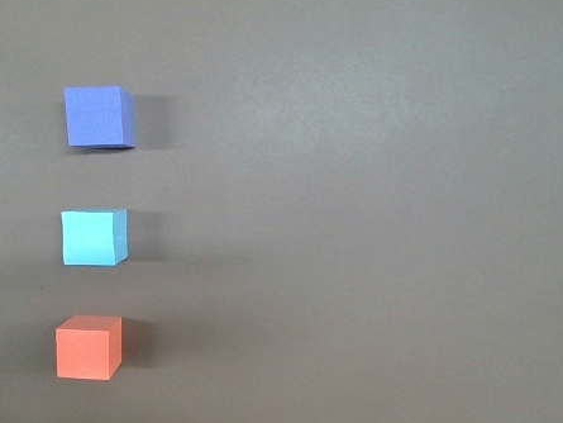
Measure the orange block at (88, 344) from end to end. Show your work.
Actual size ≈ 7.9 cm
Opposite edges: (88, 315), (88, 379)
Apparent size = 379 − 315 = 64 px
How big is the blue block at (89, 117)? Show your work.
Actual size ≈ 7.4 cm
Opposite edges: (66, 117), (134, 117)
Apparent size = 134 − 66 = 68 px
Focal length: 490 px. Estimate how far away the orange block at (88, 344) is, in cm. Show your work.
Depth = focal length × actual size ÷ apparent size = 490 × 7.9 ÷ 64 = 60.5 cm
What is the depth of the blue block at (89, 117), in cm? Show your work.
Depth = focal length × actual size ÷ apparent size = 490 × 7.4 ÷ 68 = 53.3 cm
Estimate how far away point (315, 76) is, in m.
0.570
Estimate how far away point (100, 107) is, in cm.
51.8
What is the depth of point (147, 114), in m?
0.579
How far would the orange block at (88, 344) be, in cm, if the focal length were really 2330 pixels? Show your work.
Depth = focal length × actual size ÷ apparent size = 2330 × 7.9 ÷ 64 = 287.6 cm
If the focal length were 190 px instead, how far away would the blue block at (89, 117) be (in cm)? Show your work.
Depth = focal length × actual size ÷ apparent size = 190 × 7.4 ÷ 68 = 20.7 cm
